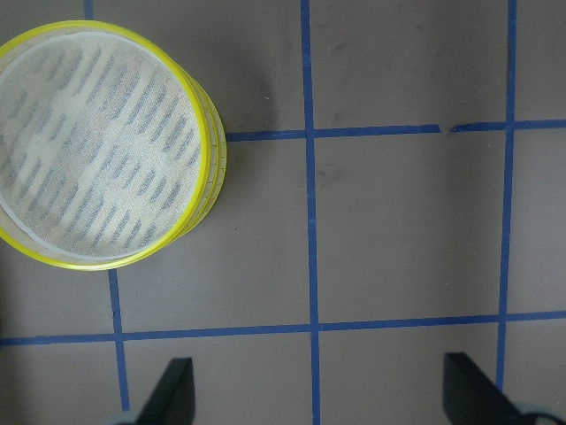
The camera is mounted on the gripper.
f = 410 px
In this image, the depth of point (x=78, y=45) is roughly 36 cm.
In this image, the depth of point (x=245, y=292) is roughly 50 cm.
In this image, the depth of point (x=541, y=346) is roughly 52 cm.
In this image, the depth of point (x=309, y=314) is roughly 51 cm.
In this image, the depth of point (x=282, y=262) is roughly 50 cm.
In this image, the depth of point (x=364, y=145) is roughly 48 cm.
